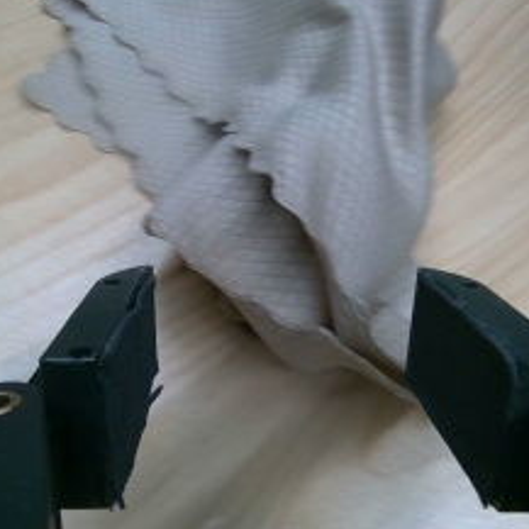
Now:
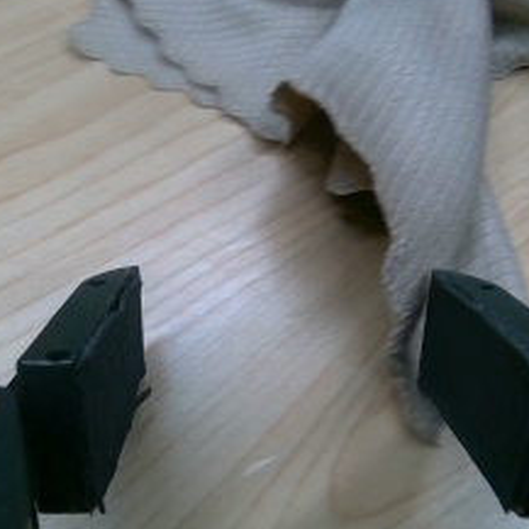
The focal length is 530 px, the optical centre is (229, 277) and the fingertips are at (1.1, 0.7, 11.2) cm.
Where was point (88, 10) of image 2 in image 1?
[46, 65]
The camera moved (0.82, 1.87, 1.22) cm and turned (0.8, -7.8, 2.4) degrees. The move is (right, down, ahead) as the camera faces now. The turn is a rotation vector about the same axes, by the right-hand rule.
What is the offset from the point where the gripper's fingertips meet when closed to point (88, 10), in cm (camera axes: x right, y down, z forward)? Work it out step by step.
Same point in image 1: (46, 65)
Lens distortion: small
Without the rotation = (46, 65) rotated by (-0.8, 7.8, -2.4) degrees = (116, 87)
Disparity in y = 87 - 10 = 77 px
Pixels from centre = 87 - 277 = -190 px
Depth = (focal length · move down - pixels from centre · move ahead) / disparity = (530 · 1.87 - (-190) · 1.22) / 77 = (991.1 - (-231.8)) / 77 = 1222.9 / 77 = 15.9 cm
Right of the camera = (x - centre x) · depth / focal length = (88 - 229) · 15.9 / 530 = -4.2 cm
Down from the camera = (y - centre y) · depth / focal length = (10 - 277) · 15.9 / 530 = -8.0 cm
From the fingertips = (right, down, depth) - fingertips = (-4.2, -8.0, 15.9) - (1.1, 0.7, 11.2) = (-5.3, -8.7, 4.7) cm
Between the fingers? no
